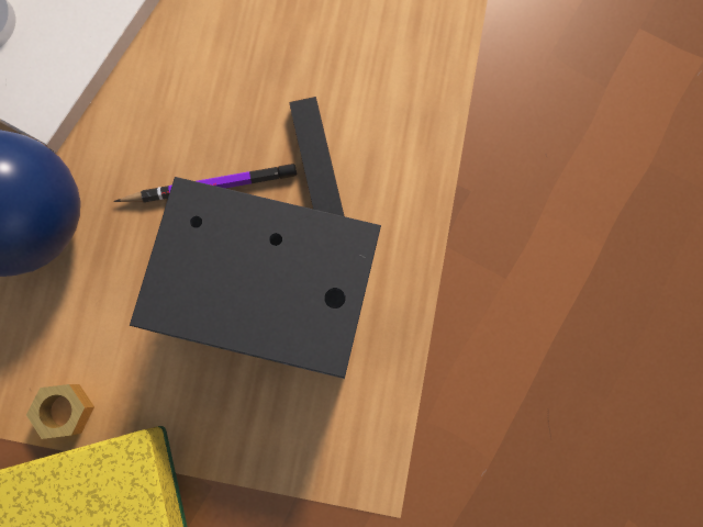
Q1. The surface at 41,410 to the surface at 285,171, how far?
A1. 7.0 inches

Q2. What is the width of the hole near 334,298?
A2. 0.4 inches

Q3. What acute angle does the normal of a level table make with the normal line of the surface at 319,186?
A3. 0 deg

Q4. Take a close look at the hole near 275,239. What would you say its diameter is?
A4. 0.2 inches

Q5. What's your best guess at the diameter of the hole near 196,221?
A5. 0.2 inches

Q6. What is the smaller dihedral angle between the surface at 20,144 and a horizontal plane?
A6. 56 deg

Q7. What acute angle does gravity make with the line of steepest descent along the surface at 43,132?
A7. 90 deg

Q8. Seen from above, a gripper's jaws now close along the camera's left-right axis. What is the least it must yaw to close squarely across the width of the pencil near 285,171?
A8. 76 deg

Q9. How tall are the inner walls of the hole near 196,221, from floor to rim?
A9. 0.2 inches

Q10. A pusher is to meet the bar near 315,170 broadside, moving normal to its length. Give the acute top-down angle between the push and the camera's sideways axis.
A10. 17 deg

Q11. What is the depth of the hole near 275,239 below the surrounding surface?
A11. 0.3 inches

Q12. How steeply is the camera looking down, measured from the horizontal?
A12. 79 deg

